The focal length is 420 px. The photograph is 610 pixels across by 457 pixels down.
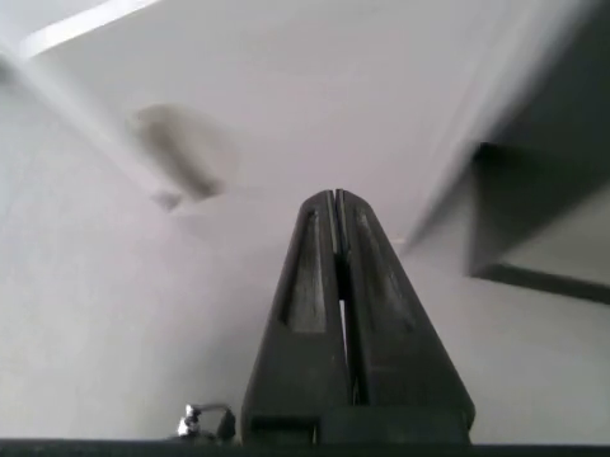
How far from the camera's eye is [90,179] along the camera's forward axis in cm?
109.9

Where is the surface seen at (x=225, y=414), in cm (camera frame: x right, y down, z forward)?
(-17.6, 41.2, 91.1)

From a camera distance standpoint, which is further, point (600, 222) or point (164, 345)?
point (164, 345)

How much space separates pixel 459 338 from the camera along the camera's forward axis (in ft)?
3.010

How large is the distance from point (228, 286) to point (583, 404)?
32.25 inches

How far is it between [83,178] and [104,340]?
0.436 metres

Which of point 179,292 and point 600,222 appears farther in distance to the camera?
point 179,292

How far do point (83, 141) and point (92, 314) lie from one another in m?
0.471

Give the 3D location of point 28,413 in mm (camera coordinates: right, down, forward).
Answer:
(-660, 442, 976)

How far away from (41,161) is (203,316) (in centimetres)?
64.5

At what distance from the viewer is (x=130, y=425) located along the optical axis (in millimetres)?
944

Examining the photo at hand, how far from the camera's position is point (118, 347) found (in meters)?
0.986

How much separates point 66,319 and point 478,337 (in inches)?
38.59

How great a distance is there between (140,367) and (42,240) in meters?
0.433

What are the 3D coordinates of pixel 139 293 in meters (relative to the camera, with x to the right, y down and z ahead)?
(-0.406, 0.160, 1.007)

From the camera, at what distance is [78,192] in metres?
1.095

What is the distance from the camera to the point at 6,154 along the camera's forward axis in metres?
1.150

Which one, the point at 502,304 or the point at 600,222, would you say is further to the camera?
the point at 502,304

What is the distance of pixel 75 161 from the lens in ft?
3.664

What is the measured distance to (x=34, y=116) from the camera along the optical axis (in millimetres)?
1158

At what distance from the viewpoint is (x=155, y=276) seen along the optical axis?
101.2 centimetres
